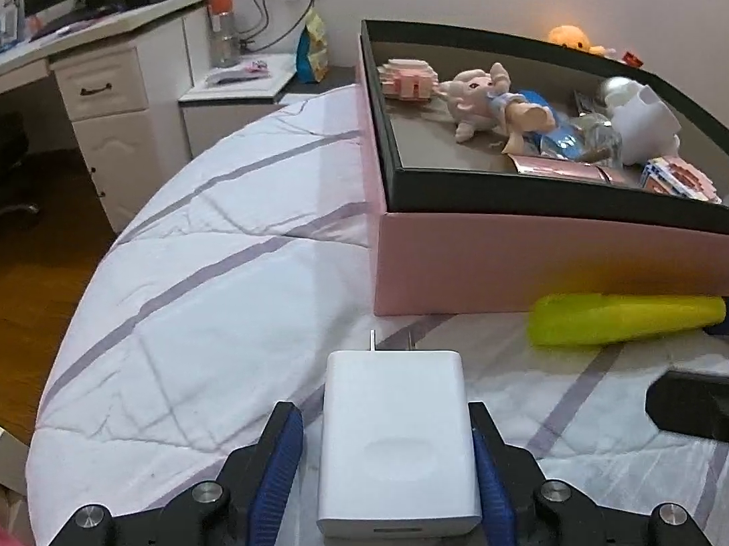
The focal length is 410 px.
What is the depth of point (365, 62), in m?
0.187
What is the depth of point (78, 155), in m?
1.559
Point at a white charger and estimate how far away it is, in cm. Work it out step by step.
Pixel: (397, 439)
Opposite edges: (322, 443), (472, 443)
Span in the image = 472 - 322 = 150 px
Actual span ≈ 3.7 cm
Distance from the camera = focal length · actual span / span in the image = 410 · 3.7 / 150 = 10.1 cm
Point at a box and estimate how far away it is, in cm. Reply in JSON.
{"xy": [468, 233], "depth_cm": 12.2}
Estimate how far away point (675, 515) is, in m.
0.059
